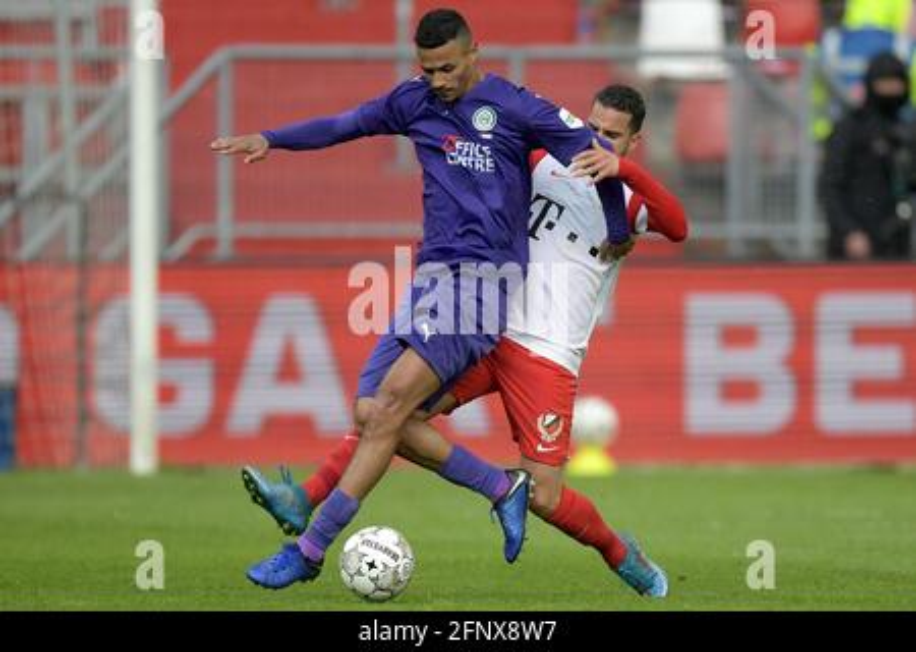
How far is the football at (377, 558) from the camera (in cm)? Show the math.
Endpoints: (376, 525), (376, 601)
Real size ~ 30.4 cm
Size in the image = 601 - 525 = 76 px
Focal length ~ 2380 px
Distance from the camera = focal length * real size / size in the image = 2380 * 30.4 / 76 = 952.0 cm
